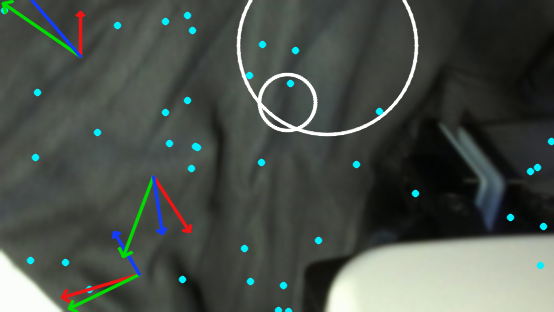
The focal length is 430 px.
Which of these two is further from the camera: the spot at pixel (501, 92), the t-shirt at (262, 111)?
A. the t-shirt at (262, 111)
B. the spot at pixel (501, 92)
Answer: B. the spot at pixel (501, 92)
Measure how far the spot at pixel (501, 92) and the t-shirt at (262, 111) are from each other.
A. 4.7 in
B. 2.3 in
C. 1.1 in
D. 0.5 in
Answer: A. 4.7 in
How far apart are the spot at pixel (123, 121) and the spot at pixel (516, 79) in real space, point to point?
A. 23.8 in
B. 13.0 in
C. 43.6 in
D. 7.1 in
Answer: D. 7.1 in
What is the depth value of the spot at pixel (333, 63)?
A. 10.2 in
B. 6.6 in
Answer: B. 6.6 in
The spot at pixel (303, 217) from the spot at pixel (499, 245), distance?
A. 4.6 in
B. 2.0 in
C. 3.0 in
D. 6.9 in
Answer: A. 4.6 in
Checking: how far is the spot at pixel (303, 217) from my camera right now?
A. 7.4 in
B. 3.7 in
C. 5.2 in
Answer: A. 7.4 in
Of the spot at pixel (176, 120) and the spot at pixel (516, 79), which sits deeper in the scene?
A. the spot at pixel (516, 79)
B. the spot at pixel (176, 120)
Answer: A. the spot at pixel (516, 79)
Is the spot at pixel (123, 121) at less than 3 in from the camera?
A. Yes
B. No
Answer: B. No
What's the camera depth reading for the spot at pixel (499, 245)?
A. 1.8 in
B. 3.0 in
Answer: B. 3.0 in
